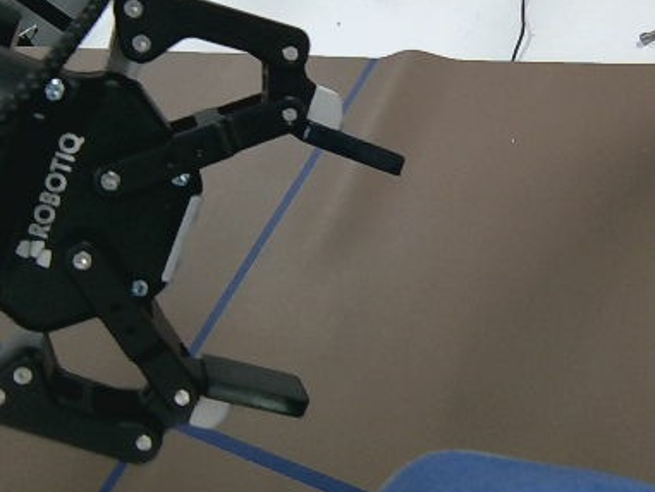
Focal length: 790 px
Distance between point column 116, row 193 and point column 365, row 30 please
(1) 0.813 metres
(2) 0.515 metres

(1)

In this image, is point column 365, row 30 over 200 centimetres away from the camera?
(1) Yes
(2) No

(2)

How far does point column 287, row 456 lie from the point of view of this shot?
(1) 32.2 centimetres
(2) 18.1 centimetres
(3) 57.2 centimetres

(3)

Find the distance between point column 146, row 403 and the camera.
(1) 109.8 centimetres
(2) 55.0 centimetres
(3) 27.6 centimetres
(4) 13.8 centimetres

(3)

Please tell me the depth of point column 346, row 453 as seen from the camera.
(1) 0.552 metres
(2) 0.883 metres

(1)

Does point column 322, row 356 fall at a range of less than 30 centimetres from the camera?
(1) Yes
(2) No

(2)

